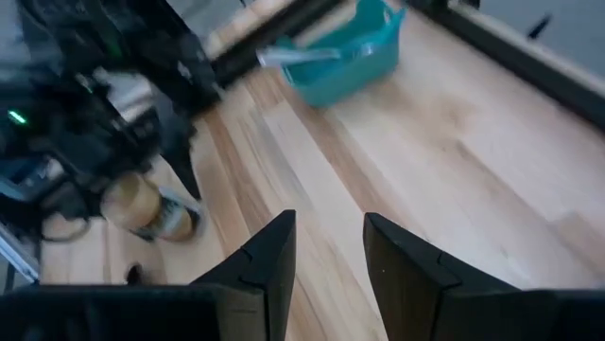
If you faced the camera, which of your ears, left or right, would be farther from the round tan-lidded jar at (130, 203)? -> left
Splitting the image down the middle and listing items per half, on which half's list, left or right, does the round tan-lidded jar at (130, 203) not appear? -> right
